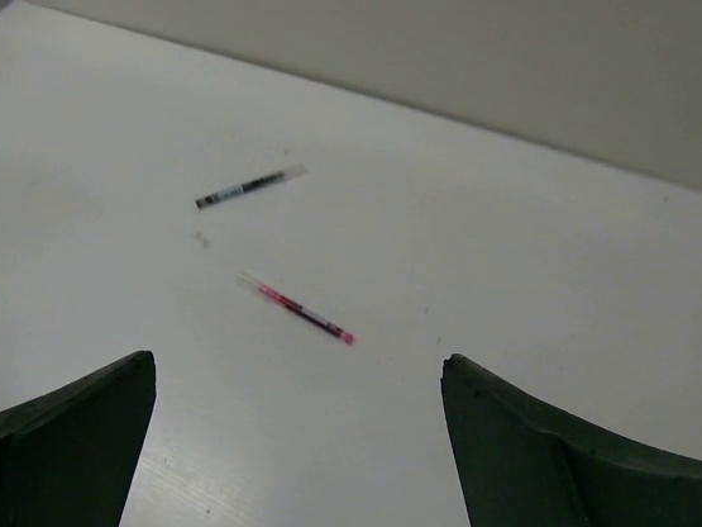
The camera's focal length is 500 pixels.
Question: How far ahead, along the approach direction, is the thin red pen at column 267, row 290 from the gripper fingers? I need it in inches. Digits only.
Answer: 10.4

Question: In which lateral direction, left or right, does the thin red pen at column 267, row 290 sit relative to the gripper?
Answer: left

